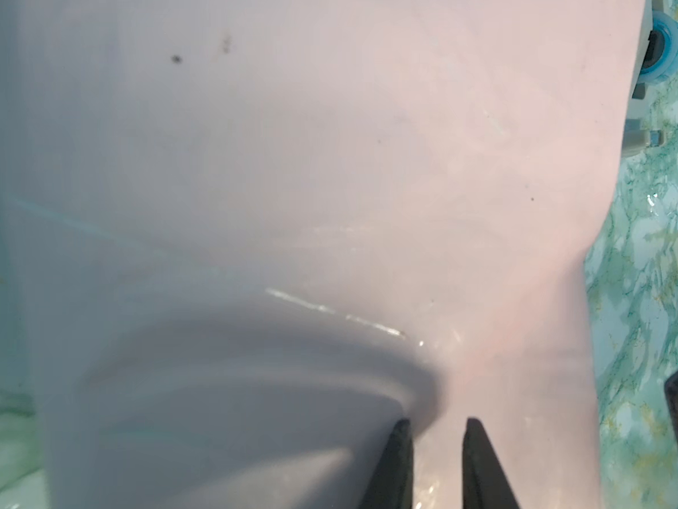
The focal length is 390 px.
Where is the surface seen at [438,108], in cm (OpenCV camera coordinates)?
(2.2, -3.0, 8.0)

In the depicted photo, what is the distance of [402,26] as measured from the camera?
0.075 meters

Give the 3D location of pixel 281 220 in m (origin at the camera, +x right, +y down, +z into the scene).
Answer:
(-0.010, -0.006, 0.075)

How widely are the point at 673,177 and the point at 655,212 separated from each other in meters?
0.058

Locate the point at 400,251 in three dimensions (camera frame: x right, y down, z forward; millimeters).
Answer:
(14, -1, 85)

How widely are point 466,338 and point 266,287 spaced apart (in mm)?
52

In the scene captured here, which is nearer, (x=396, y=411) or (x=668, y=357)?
(x=396, y=411)

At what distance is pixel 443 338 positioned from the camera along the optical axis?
3.72 inches

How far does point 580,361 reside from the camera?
117mm

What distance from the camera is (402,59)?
2.98 inches

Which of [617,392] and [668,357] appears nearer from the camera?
[617,392]

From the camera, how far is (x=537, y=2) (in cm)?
8.0

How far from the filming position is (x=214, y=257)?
7.4 cm

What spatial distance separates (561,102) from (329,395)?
8.7cm

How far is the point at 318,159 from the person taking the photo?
7.5cm

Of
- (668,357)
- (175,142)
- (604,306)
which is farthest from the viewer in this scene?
(668,357)

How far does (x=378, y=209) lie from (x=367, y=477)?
0.056 metres

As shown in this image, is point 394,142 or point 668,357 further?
point 668,357

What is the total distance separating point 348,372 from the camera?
0.088m

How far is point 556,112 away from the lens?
88mm

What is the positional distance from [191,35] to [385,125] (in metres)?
0.035

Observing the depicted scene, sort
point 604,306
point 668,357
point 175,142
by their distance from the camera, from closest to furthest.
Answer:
point 175,142 < point 604,306 < point 668,357
